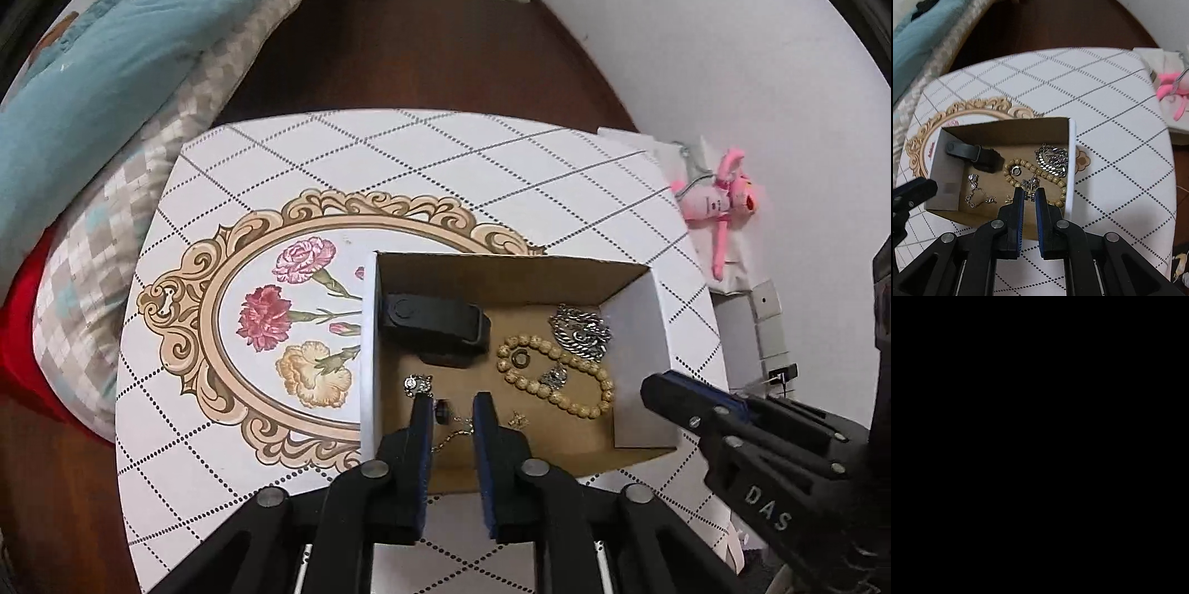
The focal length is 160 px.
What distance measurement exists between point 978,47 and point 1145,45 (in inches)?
51.88

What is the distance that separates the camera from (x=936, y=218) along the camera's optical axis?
22.7 centimetres

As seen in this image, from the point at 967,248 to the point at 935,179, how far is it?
163 millimetres

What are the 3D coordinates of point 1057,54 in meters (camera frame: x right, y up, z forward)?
(0.036, 0.189, 0.288)

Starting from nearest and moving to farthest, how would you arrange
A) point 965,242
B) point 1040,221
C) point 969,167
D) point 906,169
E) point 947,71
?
point 965,242 < point 1040,221 < point 969,167 < point 906,169 < point 947,71

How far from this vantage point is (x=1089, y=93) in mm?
244

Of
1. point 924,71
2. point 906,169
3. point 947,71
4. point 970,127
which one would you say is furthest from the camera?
point 947,71

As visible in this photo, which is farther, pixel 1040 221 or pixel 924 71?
pixel 924 71

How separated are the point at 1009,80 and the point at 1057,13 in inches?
54.24

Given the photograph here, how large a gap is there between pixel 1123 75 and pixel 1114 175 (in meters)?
0.18

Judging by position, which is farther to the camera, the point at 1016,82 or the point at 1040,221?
the point at 1016,82

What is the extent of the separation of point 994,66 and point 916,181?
286 millimetres

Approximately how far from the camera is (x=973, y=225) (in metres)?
0.15

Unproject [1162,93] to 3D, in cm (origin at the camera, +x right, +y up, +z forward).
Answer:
(45.4, 20.3, 44.9)

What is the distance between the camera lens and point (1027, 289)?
0.17m

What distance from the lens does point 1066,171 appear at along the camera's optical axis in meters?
0.21

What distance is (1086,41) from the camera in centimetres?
89.1

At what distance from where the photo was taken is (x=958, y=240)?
0.06m

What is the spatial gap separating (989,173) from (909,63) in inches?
18.27

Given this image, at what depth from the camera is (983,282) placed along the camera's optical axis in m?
0.04

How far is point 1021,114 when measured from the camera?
0.26m

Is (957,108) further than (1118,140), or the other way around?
(957,108)

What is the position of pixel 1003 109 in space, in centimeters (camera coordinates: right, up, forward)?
(-6.3, 6.7, 26.7)
